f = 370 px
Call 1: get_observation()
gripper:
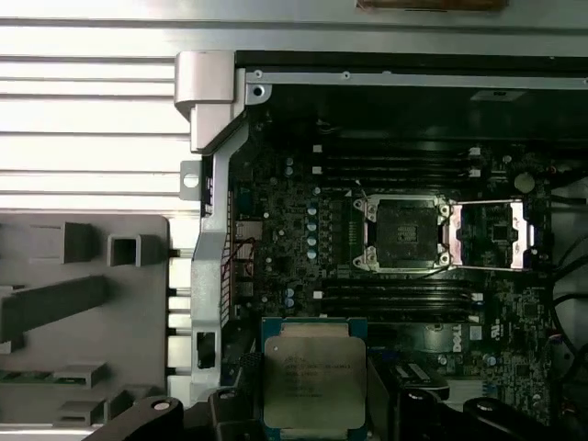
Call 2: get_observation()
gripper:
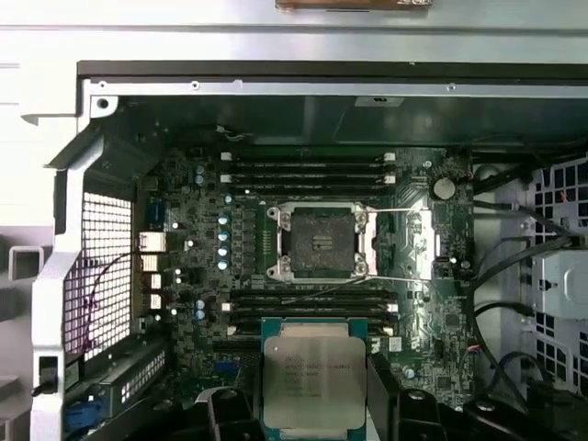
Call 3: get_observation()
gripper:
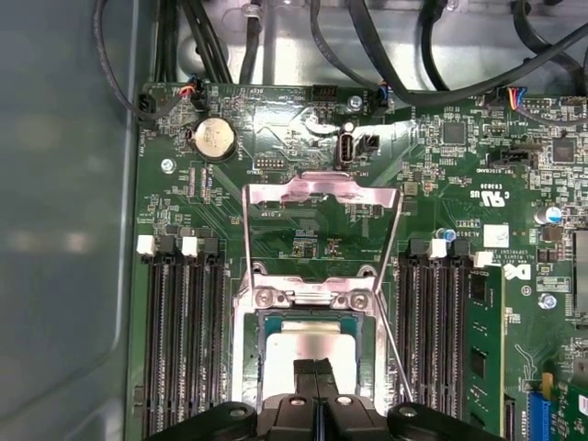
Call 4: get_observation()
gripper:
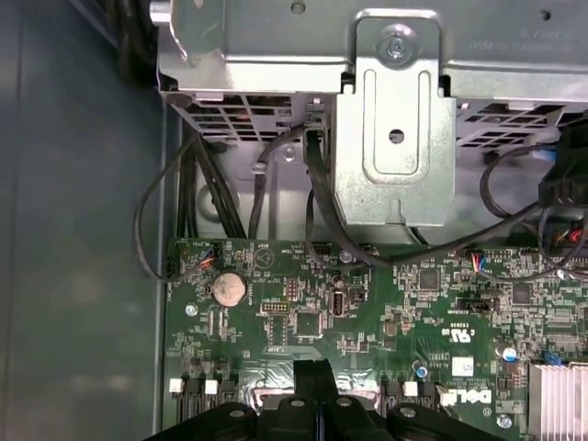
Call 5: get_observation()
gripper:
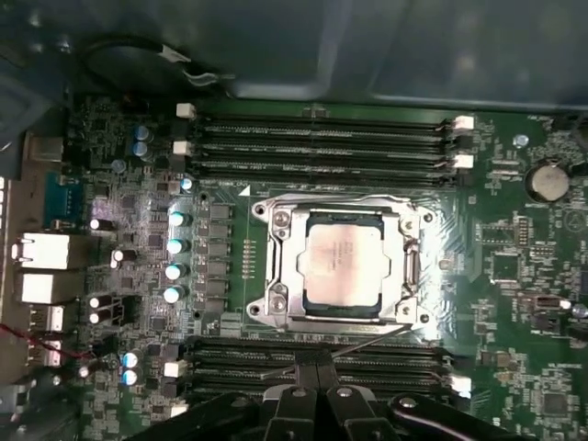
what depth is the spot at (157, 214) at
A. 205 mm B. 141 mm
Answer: A.
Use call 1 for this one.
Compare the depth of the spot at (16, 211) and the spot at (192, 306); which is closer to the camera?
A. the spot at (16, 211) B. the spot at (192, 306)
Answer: B.
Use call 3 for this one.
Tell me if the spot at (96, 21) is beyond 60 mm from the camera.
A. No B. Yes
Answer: B.
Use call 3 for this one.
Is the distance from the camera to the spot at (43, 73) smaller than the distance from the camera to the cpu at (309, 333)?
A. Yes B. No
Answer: A.
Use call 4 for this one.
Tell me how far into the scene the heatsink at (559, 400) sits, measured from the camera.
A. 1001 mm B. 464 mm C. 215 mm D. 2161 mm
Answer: C.
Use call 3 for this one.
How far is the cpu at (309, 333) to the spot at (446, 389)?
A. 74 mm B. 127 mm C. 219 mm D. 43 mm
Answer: A.
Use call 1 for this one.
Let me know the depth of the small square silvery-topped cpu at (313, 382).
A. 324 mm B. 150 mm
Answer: B.
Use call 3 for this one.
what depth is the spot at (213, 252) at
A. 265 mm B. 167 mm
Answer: B.
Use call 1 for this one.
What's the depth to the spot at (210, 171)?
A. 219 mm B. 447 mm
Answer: A.
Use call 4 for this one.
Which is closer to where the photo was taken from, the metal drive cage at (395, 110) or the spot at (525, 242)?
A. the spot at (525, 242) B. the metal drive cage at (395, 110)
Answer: B.
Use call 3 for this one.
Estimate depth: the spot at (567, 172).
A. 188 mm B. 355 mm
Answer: A.
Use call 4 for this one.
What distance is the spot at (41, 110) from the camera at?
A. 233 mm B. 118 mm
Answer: B.
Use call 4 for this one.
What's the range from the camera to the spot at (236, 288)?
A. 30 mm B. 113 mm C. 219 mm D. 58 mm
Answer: C.
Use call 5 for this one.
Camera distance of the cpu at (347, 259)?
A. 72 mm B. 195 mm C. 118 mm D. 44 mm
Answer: B.
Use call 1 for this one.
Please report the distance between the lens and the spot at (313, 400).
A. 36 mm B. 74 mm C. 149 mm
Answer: C.
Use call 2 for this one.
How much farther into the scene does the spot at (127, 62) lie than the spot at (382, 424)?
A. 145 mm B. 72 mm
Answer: B.
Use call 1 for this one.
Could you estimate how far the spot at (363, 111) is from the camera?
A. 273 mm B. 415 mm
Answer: A.
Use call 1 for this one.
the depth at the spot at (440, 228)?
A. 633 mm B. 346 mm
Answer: B.
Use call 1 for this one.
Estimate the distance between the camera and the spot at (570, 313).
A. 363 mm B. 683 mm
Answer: A.
